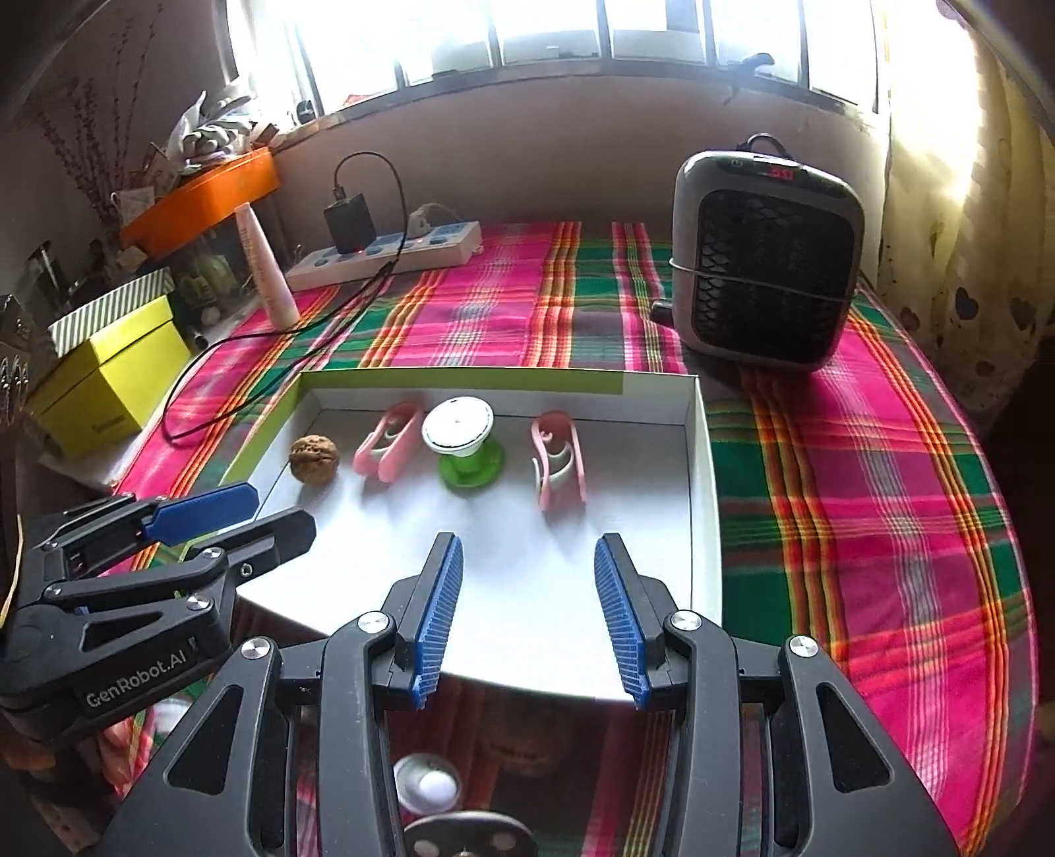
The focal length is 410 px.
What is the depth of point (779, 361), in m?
0.216
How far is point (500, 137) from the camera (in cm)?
42.2
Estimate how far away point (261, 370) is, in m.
0.320
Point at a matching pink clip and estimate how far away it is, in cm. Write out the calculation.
Location: (393, 442)
Endpoints: (368, 475), (419, 406)
Size in the image = sqrt((419 - 368)**2 + (475 - 406)**2) = 86 px
Real size ~ 4.8 cm
Distance = focal length * real size / size in the image = 410 * 4.8 / 86 = 22.9 cm
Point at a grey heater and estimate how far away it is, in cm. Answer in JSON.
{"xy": [767, 233], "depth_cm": 16.8}
